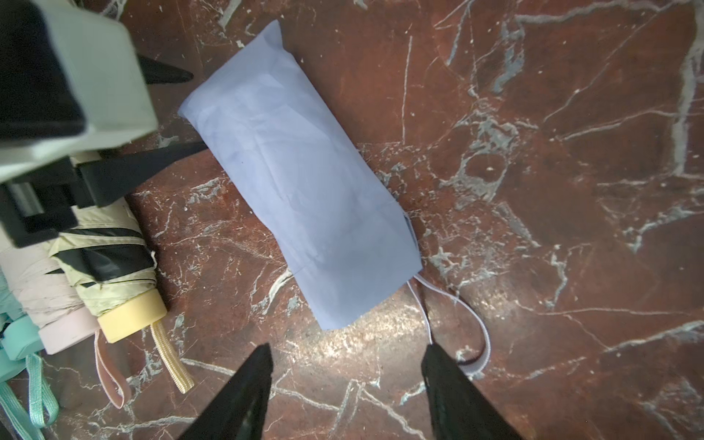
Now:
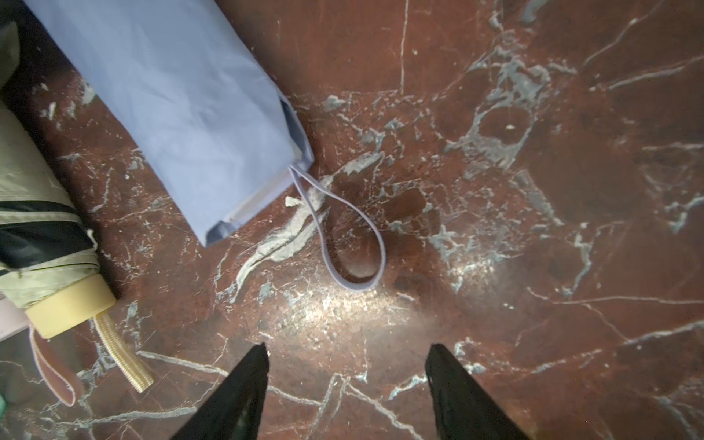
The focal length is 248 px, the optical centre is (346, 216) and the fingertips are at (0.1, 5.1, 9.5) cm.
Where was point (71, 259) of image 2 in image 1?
[138, 275]
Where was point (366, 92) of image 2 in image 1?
[376, 144]
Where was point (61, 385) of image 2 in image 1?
[113, 388]
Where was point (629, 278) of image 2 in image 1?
[601, 292]
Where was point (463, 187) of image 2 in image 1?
[455, 216]
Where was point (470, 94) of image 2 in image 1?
[457, 144]
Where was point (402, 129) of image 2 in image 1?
[404, 171]
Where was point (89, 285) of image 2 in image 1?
[149, 298]
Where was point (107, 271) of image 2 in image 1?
[162, 286]
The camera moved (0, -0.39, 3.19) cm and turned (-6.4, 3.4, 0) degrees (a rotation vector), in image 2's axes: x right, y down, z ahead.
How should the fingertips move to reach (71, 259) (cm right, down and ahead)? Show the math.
In image 1: (138, 275)
Lens distortion: small
With the camera's turn undone = (138, 275) rotated by (6.4, -3.4, 0) degrees = (116, 249)
Disparity in x = 116 - 71 = 45 px
Pixels from centre = 116 - 346 = -230 px
Depth = (focal length * move right - pixels from centre * move ahead) / disparity = (248 * 0 - (-230) * 3.19) / 45 = (0 - (-733.7)) / 45 = 733.7 / 45 = 16.3 cm
Right of the camera: about -18.2 cm
Down from the camera: about 2.6 cm
Offset = (right, down, depth) - fingertips = (-18.2, 2.6, 16.3) - (0.1, 5.1, 9.5) = (-18.3, -2.5, 6.8) cm
Is that point where the fingertips would close? no
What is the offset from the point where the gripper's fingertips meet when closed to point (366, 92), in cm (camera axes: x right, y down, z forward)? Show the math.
In image 1: (376, 144)
Lens distortion: small, but non-square pixels can throw off triangulation
Depth: about 12.5 cm
Right of the camera: about 1.0 cm
Down from the camera: about -5.8 cm
Offset = (right, down, depth) - fingertips = (1.0, -5.8, 12.5) - (0.1, 5.1, 9.5) = (0.9, -10.9, 3.0) cm
Is that point where the fingertips would close? no
